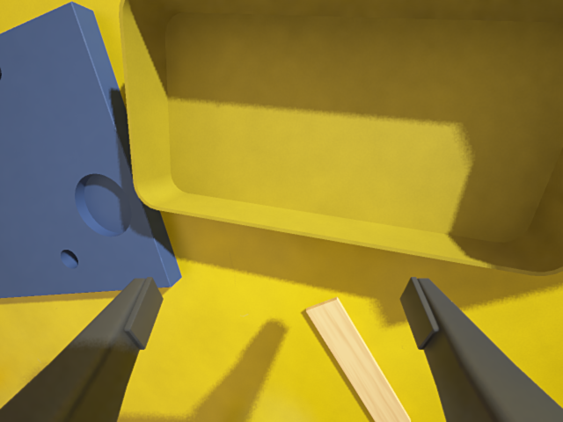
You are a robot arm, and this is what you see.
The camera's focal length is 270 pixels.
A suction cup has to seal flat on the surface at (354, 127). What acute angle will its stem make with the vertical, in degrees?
0
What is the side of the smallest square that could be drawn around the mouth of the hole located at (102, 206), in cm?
4
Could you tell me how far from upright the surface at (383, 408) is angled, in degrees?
90
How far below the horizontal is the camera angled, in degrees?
68
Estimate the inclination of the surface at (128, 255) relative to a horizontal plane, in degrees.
0
